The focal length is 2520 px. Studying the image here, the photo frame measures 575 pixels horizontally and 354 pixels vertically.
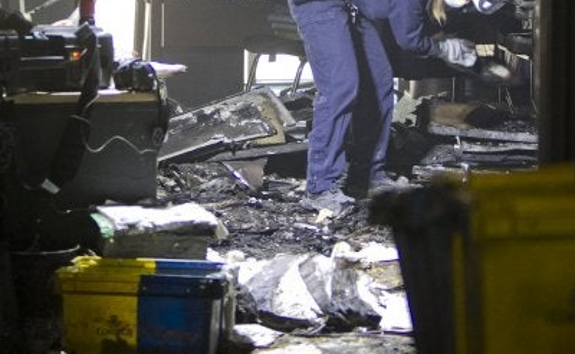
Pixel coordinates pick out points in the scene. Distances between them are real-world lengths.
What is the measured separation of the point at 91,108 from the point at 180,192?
605 cm

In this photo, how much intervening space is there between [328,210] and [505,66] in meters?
1.96

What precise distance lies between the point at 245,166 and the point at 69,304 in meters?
8.45

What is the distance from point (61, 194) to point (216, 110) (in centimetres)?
777

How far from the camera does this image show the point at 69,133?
1007 centimetres

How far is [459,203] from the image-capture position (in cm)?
487

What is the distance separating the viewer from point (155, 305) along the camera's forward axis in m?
8.88

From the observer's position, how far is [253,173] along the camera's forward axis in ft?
56.5

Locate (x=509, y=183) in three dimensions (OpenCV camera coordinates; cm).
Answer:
(44, 1, 500)

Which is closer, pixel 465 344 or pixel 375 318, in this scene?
pixel 465 344

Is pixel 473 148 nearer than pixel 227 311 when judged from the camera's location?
No

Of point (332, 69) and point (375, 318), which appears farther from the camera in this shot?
point (332, 69)

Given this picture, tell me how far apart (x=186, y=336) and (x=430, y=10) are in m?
6.83

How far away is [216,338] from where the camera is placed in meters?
9.19

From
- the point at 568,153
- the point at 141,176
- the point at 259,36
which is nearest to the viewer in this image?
the point at 568,153

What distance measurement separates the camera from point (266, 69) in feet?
75.4

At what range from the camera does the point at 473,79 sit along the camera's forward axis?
18218 mm

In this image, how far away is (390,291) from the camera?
11.4m

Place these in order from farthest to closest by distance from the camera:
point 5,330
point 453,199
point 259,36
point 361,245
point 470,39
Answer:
point 259,36
point 470,39
point 361,245
point 5,330
point 453,199

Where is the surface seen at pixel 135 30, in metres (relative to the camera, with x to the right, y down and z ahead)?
(-1.28, -1.23, 21.27)

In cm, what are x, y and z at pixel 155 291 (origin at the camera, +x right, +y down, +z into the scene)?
(-46, 40, 885)

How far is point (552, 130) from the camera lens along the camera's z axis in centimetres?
645

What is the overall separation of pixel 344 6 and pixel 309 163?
111 cm
